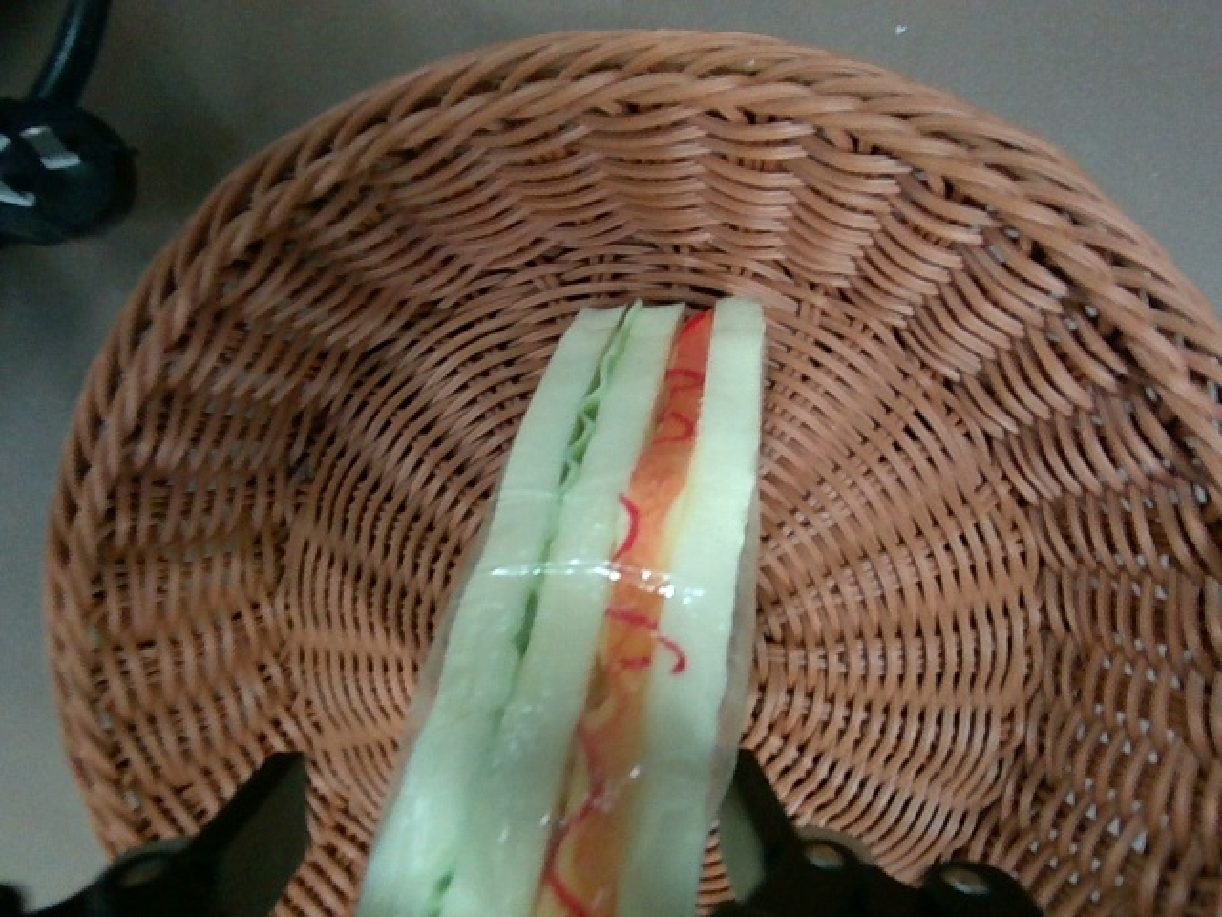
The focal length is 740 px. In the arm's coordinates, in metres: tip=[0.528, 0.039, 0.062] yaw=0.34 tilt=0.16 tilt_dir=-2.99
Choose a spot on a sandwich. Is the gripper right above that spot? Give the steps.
Sandwich: pixel (592, 652)
Where the gripper would land: (561, 705)
Offset right in the picture ≈ 0.013 m
Offset up in the picture ≈ 0.025 m
Picture right, in the arm's axes = (cos(yaw), sin(yaw)) = (cos(0.34), sin(0.34)) = (0.943, 0.333)
Picture up, in the arm's axes = (-sin(yaw), cos(yaw)) = (-0.333, 0.943)
Move = offset right × picture right + offset up × picture up = 0.013 × (0.943, 0.333) + 0.025 × (-0.333, 0.943) = (0.004, 0.028) m
Target = tip + move = (0.528, 0.039) + (0.004, 0.028) = (0.532, 0.067) m
Length of the move = √(0.004² + 0.028²) = 0.028 m
Lined up (within 0.02 m)? 0.028 ≥ 0.02, so no
